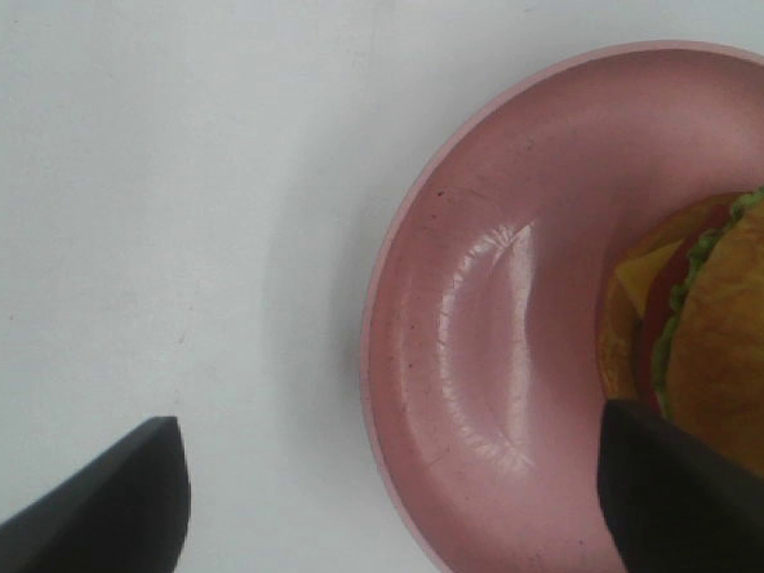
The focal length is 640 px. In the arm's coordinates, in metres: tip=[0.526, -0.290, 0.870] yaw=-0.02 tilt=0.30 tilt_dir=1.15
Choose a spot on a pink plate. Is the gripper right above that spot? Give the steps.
Pink plate: at (484, 336)
Where the gripper would land: (335, 340)
Offset right in the image ≈ 0.055 m
Offset up in the image ≈ 0.002 m
Image right, in the arm's axes = (cos(yaw), sin(yaw)) = (cos(-0.02), sin(-0.02)) = (1.000, -0.020)
Image up, in the arm's axes = (-sin(yaw), cos(yaw)) = (0.020, 1.000)
Move = offset right × image right + offset up × image up = 0.055 × (1.000, -0.020) + 0.002 × (0.020, 1.000) = (0.055, 0.001) m
New position = tip + move = (0.526, -0.290) + (0.055, 0.001) = (0.581, -0.289) m
Distance to move = √(0.055² + 0.001²) = 0.055 m
Lined up (within 0.02 m)? 0.055 ≥ 0.02, so no
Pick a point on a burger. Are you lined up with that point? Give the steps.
Burger: at (736, 324)
Where the gripper would land: (335, 340)
Offset right in the image ≈ 0.096 m
Offset up in the image ≈ 0.018 m
Image right, in the arm's axes = (cos(yaw), sin(yaw)) = (cos(-0.02), sin(-0.02)) = (1.000, -0.020)
Image up, in the arm's axes = (-sin(yaw), cos(yaw)) = (0.020, 1.000)
Move = offset right × image right + offset up × image up = 0.096 × (1.000, -0.020) + 0.018 × (0.020, 1.000) = (0.096, 0.016) m
New position = tip + move = (0.526, -0.290) + (0.096, 0.016) = (0.622, -0.274) m
Distance to move = √(0.096² + 0.016²) = 0.097 m
Lined up (within 0.02 m)? 0.097 ≥ 0.02, so no
